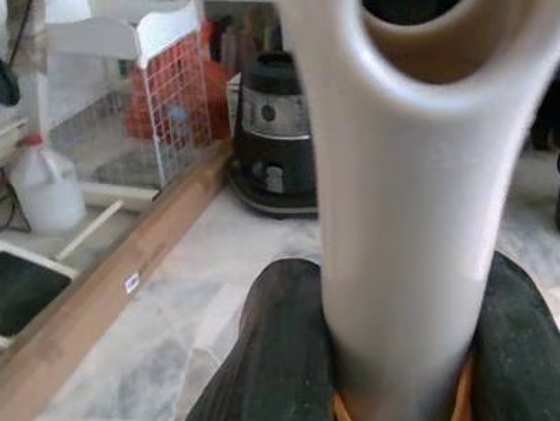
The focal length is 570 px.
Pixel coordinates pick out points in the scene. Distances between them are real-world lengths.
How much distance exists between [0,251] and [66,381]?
0.37 metres

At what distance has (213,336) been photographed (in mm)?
1197

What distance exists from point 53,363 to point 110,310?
180 mm

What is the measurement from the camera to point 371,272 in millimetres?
63

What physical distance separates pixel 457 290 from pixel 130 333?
1230 millimetres

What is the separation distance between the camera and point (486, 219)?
6.2 cm

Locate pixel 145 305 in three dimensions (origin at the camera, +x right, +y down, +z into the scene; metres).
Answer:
(-0.295, 0.213, 1.296)

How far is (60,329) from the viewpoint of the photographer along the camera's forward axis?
3.689 feet

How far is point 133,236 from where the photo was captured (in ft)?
4.51

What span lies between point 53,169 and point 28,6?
0.37m

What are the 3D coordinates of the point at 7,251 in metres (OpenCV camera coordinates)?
(-0.590, 0.093, 1.318)

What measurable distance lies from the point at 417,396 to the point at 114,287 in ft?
4.12

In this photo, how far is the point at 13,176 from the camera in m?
1.47

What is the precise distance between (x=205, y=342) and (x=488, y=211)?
1170 mm

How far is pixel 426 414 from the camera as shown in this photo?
0.07 metres

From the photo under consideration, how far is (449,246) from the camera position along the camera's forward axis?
0.198 ft

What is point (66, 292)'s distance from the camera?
1225mm

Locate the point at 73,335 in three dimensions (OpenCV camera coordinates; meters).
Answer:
(-0.398, 0.243, 1.143)
